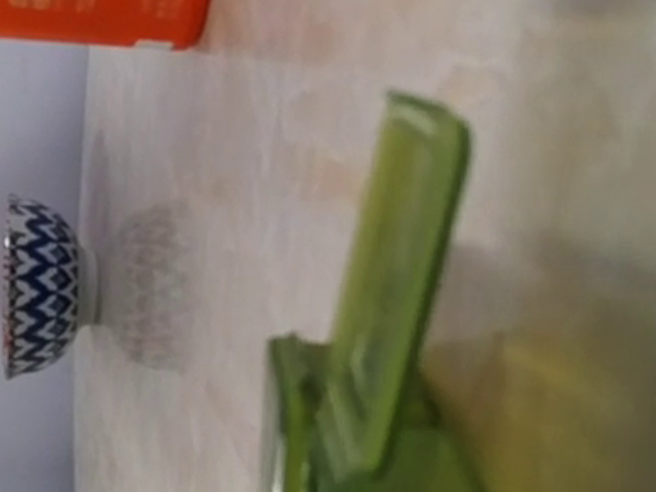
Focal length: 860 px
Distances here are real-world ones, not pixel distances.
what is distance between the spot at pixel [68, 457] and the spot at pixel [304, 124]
I get 61.0 centimetres.
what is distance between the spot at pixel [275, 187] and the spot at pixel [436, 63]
I get 8.3 centimetres.
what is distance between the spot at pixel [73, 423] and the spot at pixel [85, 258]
I get 25.2 centimetres.
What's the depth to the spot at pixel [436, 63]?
Maybe 14.2 centimetres.
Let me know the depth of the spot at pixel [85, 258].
The spot at pixel [85, 258] sits about 52.7 centimetres away.
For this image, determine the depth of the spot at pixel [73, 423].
Depth: 72.2 centimetres.
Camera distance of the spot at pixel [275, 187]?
Somewhere near 21.6 centimetres.
